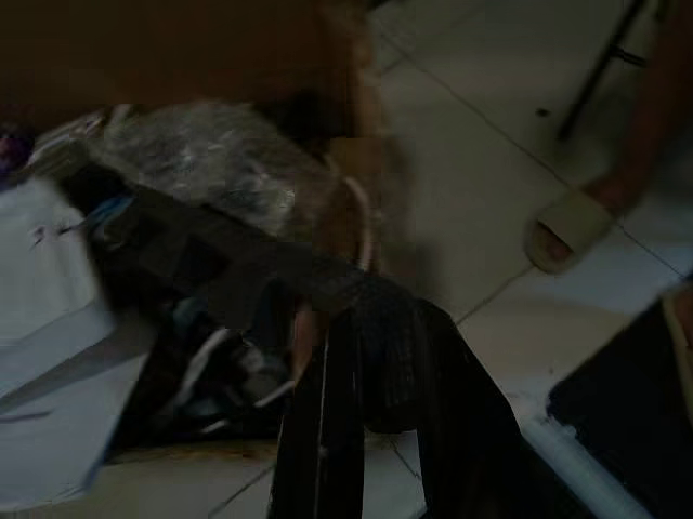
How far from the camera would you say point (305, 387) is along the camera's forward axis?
83 mm

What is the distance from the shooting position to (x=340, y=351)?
0.088m

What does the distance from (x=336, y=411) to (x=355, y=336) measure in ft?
0.066

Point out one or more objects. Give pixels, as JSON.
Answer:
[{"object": "long black strip", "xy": [218, 254]}]

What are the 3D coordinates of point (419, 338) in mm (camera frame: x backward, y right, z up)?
(-90, 15, -17)

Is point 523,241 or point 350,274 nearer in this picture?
point 350,274

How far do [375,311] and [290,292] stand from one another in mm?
45

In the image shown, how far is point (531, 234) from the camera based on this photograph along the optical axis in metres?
0.836

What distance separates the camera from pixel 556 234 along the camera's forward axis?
0.823m

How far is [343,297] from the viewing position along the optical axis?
117 mm

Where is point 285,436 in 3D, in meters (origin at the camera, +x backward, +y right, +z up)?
(-0.074, -0.010, -0.031)

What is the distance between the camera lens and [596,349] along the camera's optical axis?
737 millimetres

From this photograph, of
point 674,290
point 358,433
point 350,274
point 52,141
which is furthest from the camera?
point 674,290

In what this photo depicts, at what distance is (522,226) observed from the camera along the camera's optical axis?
84.3 cm

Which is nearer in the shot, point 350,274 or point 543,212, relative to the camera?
point 350,274

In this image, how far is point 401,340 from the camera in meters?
0.094

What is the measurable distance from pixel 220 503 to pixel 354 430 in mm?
762

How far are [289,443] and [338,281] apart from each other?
6.2 cm
